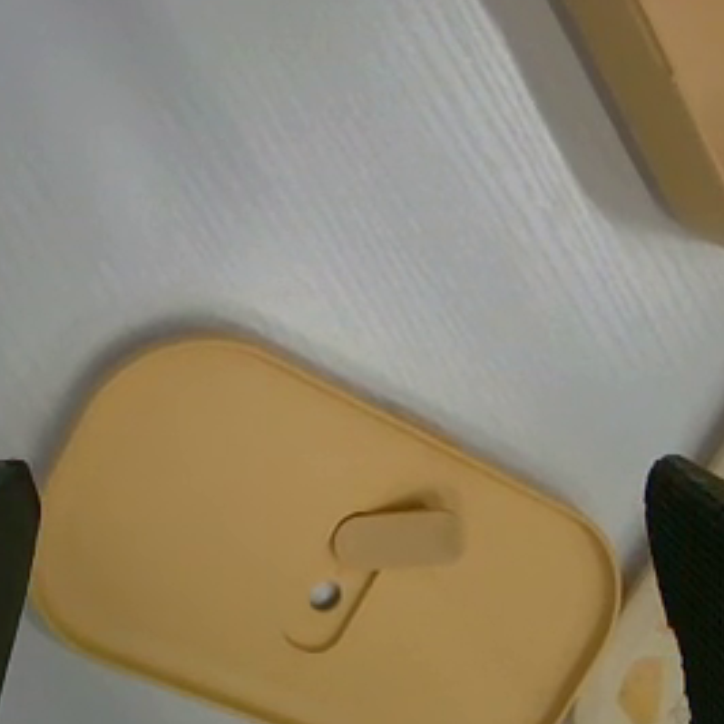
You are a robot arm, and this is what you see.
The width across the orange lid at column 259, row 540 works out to 10.1 centimeters.
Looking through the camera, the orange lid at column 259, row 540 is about 31.1 centimeters away.
